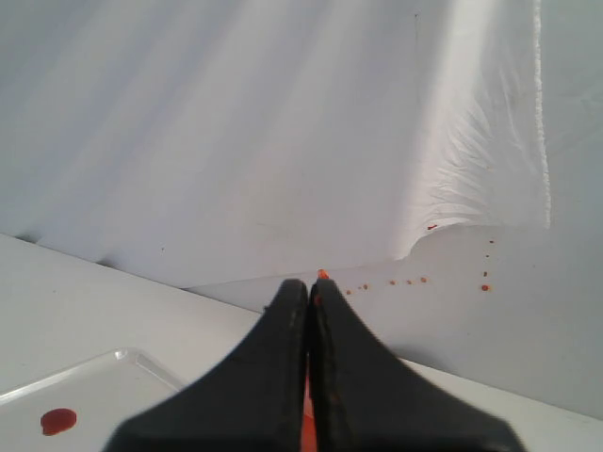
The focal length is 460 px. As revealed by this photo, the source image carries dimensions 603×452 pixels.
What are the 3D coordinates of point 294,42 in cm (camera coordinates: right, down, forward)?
(-0.9, -22.2, 63.0)

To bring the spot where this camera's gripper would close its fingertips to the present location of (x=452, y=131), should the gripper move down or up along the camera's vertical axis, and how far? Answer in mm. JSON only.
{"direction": "up", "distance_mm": 125}

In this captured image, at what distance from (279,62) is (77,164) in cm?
43.5

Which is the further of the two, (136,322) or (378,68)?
(136,322)

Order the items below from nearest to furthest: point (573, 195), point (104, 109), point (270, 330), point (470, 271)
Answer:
point (270, 330) < point (573, 195) < point (470, 271) < point (104, 109)

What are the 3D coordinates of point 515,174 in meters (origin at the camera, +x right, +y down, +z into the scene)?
(0.258, -0.039, 0.563)

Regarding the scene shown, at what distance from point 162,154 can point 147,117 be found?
0.212ft

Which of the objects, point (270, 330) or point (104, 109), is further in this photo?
point (104, 109)

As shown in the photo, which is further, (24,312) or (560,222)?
(24,312)

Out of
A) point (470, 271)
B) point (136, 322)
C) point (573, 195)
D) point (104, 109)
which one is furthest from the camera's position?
point (104, 109)

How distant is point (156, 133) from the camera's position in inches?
29.80

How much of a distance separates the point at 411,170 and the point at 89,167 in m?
0.570

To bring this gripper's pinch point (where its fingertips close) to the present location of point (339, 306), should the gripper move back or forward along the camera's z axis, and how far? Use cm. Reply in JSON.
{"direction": "back", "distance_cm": 2.1}

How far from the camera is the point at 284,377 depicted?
7.1cm

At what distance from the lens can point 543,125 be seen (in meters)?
0.547

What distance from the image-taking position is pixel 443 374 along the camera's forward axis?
666 mm

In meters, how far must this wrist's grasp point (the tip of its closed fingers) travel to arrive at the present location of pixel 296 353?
0.040

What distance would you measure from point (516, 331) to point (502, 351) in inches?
1.40

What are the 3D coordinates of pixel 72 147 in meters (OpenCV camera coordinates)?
(-0.408, -0.106, 0.834)

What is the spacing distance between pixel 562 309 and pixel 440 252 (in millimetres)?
162

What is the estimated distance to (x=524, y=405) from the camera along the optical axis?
61.9 cm

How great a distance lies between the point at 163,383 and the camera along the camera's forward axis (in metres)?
0.567

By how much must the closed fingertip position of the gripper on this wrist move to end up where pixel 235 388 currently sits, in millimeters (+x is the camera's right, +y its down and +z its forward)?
(-11, -8, -53)

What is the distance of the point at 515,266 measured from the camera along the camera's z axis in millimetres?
608

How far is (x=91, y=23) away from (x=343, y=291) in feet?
1.927

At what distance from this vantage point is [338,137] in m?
0.635

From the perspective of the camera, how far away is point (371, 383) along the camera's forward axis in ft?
0.226
